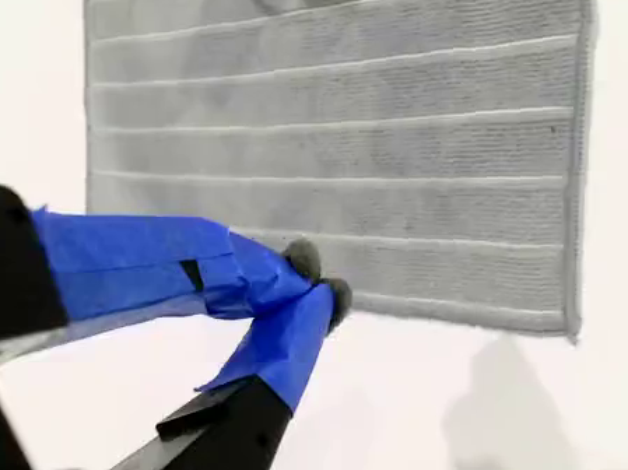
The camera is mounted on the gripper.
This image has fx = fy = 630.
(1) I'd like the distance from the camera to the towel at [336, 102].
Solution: Approximately 27.9 cm.
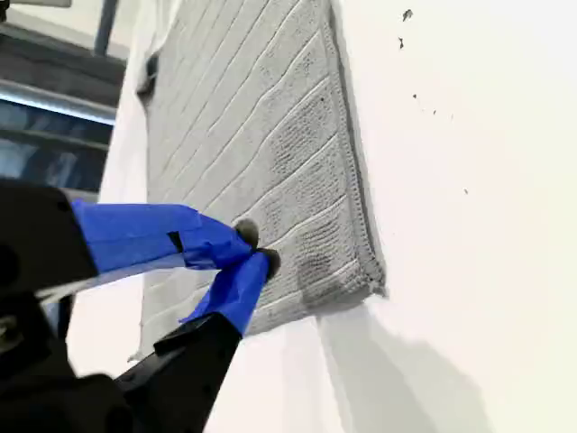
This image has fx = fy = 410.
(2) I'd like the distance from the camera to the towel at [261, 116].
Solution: Approximately 20.3 cm.
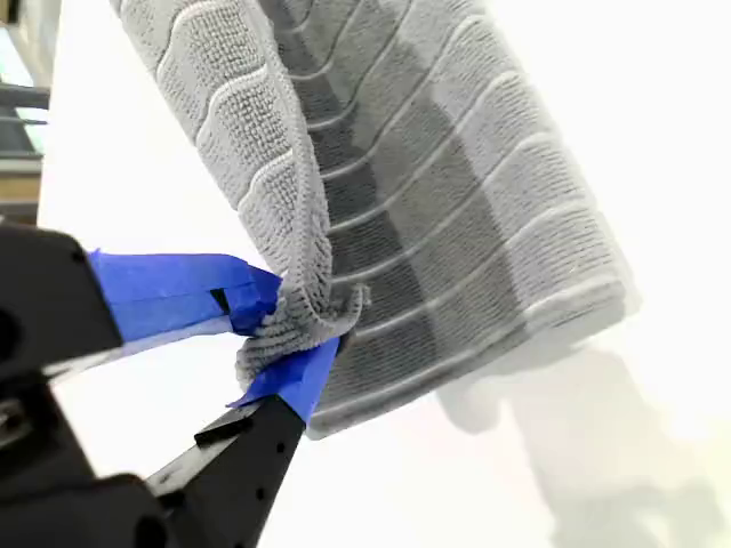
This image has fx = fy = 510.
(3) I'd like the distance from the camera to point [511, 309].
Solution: Approximately 15.8 cm.
